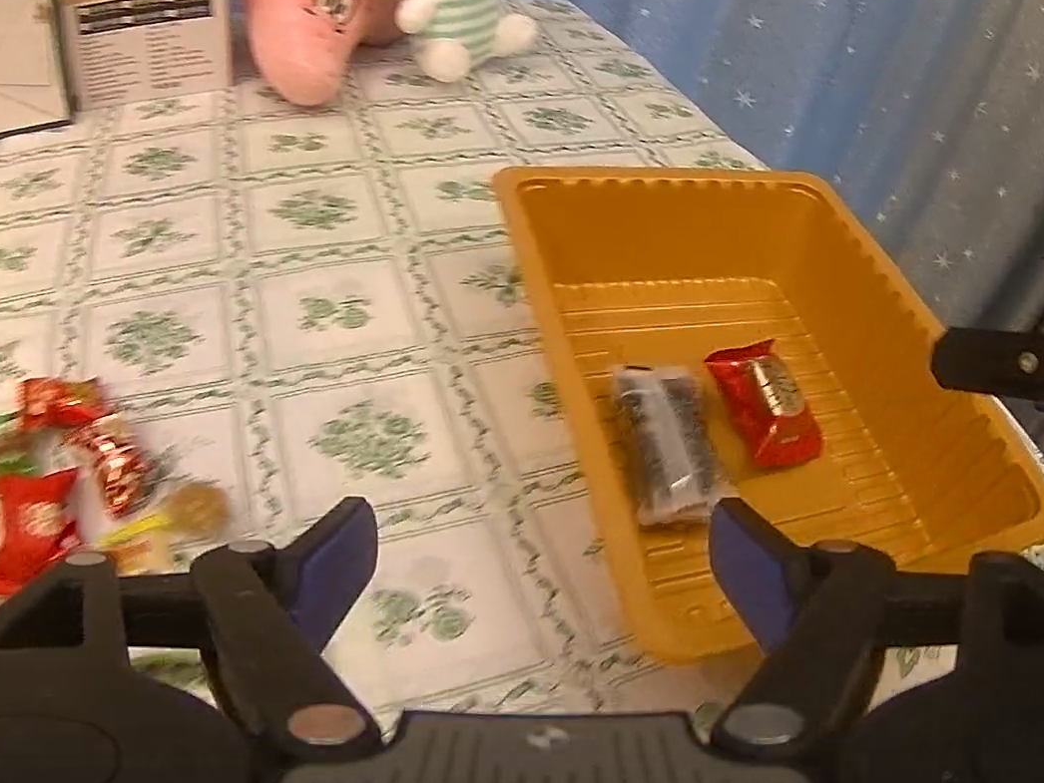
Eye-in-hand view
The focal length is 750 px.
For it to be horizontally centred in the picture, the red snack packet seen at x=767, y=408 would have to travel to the left.
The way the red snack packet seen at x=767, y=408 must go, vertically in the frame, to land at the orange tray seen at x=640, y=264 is up.
